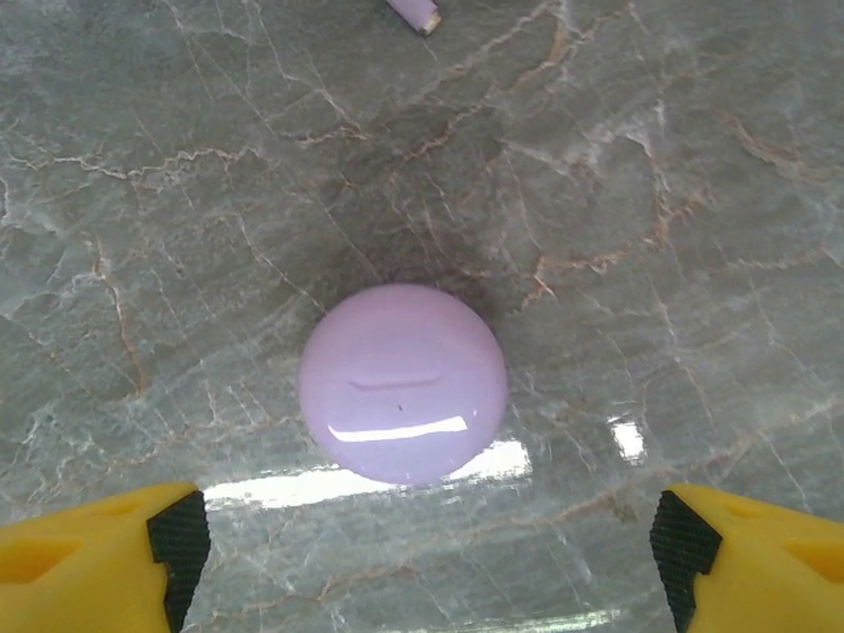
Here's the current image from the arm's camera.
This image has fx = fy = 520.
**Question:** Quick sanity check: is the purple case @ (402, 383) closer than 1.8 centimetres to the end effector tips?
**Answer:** no

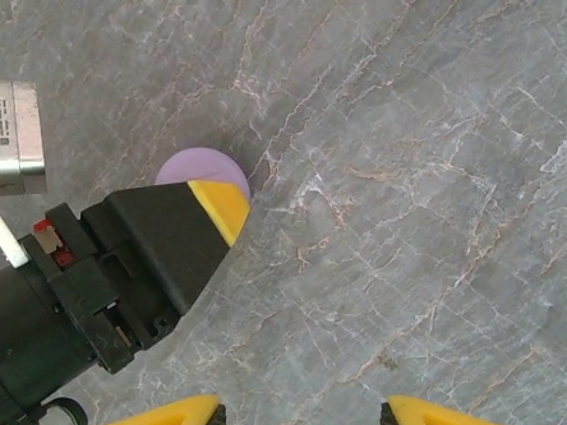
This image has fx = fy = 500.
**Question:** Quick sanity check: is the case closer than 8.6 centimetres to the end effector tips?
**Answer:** no

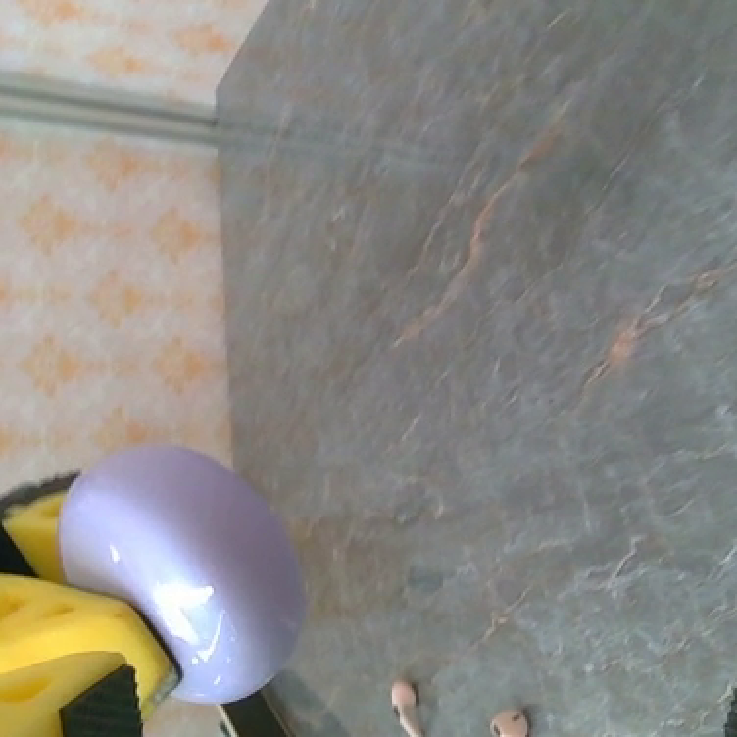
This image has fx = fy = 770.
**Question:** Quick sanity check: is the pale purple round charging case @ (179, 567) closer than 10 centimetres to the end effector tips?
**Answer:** yes

